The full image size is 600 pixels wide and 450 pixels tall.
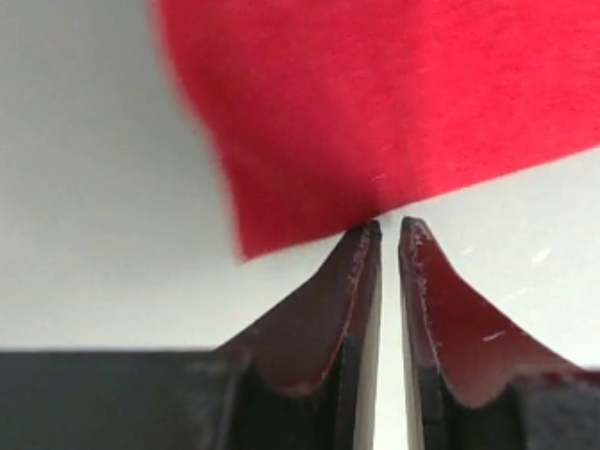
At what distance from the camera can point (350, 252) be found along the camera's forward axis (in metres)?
0.12

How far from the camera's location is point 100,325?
157mm

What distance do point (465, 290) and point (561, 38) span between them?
5.5cm

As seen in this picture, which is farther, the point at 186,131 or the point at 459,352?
the point at 186,131

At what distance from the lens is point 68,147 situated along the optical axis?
5.16 inches

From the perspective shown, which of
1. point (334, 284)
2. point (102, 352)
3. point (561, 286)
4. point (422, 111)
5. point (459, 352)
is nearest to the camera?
point (102, 352)

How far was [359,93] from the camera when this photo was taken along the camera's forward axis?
0.13 meters

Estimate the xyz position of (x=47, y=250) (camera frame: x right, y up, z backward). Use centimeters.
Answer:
(-4.9, -0.5, -14.3)

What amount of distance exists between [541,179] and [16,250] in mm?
115

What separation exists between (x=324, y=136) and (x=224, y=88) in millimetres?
21

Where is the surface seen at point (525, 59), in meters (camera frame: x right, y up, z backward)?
(0.043, 0.031, -0.127)

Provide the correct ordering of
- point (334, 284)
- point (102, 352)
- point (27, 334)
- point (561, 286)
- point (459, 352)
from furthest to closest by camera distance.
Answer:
point (561, 286) > point (27, 334) > point (334, 284) > point (459, 352) > point (102, 352)

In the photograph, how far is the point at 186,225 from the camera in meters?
0.15

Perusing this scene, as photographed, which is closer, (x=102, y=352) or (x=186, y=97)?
(x=102, y=352)

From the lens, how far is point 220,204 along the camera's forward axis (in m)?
0.15

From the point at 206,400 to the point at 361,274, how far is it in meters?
0.08

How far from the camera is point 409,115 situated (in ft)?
0.43

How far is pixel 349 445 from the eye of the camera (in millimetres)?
81

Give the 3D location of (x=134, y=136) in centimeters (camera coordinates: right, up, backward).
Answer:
(-3.1, 1.7, -13.3)

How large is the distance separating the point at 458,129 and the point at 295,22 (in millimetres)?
41

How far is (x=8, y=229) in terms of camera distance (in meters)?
0.14

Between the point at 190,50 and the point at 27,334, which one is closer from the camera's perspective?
the point at 190,50
